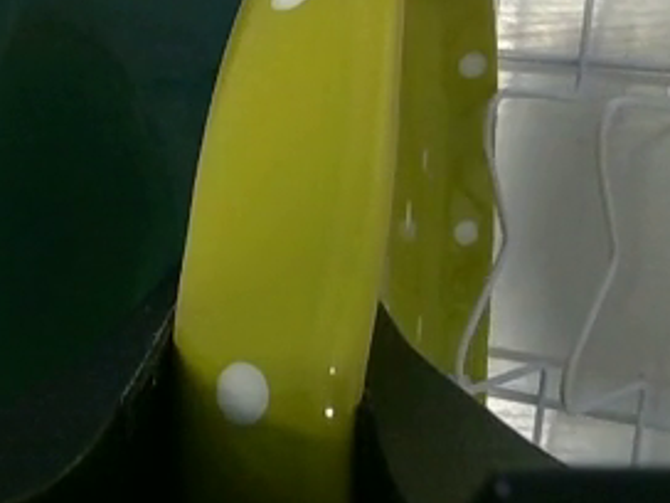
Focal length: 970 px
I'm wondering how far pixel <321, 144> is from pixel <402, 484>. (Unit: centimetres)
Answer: 4.6 cm
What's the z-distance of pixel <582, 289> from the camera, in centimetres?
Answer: 33.3 cm
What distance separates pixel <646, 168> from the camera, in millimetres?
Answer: 320 mm
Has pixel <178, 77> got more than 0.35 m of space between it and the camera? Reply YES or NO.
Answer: NO
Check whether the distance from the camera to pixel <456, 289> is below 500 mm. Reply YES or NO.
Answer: YES
